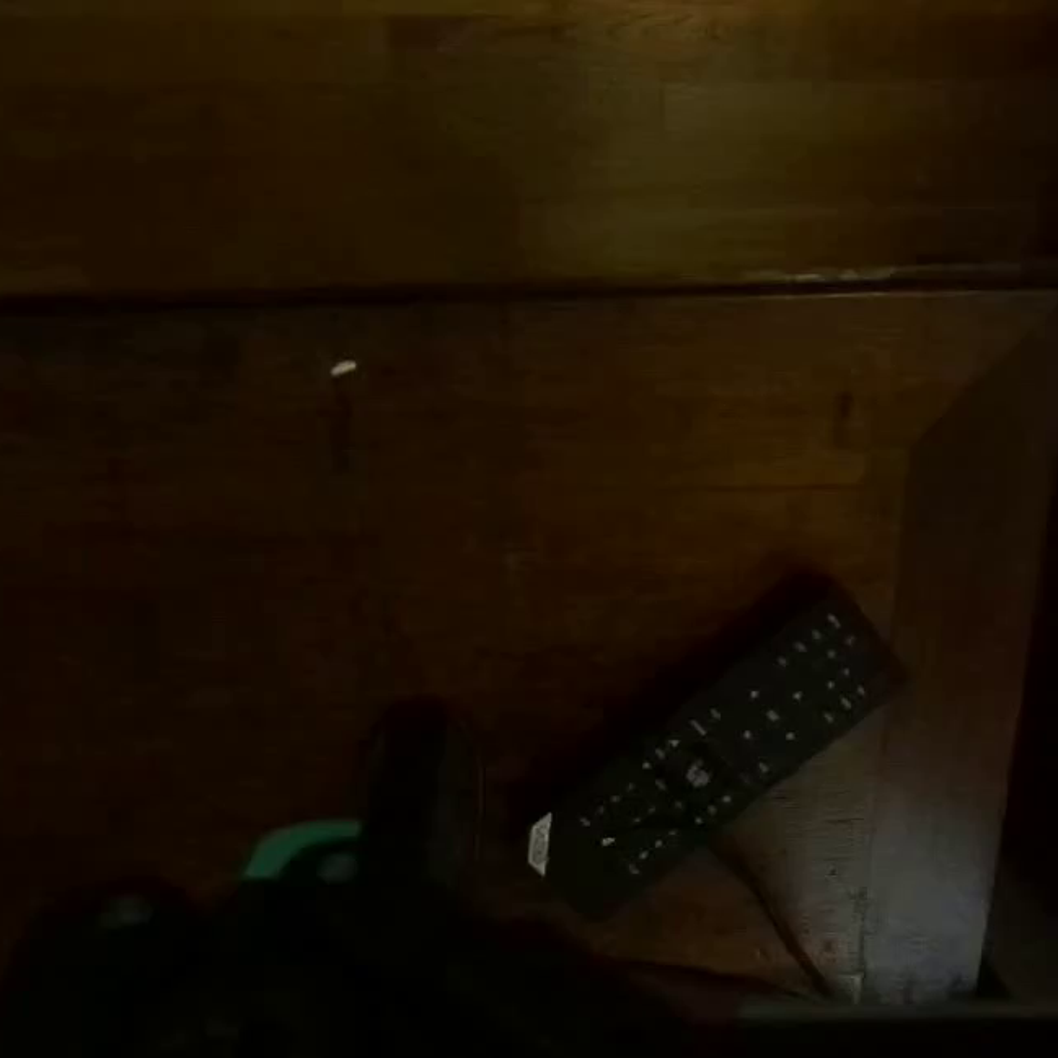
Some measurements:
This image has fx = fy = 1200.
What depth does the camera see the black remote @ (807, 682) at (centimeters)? About 45.4 centimeters.
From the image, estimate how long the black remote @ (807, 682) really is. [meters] It's about 0.161 meters long.
